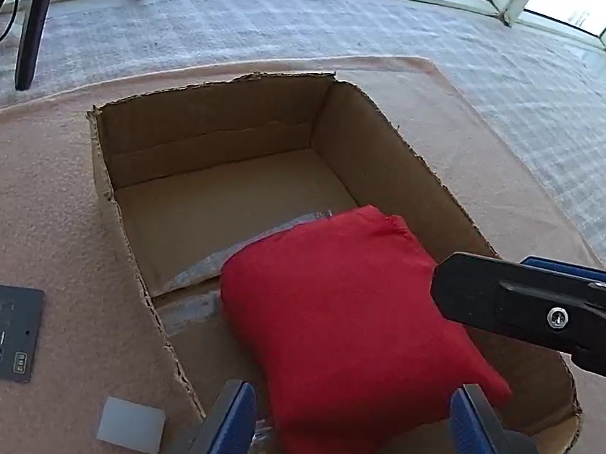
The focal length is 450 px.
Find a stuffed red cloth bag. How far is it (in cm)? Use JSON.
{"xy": [333, 306], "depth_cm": 19.4}
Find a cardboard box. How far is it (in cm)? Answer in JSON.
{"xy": [196, 169], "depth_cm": 26.6}
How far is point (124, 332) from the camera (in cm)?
20.2
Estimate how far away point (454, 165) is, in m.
0.387
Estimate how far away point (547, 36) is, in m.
0.891
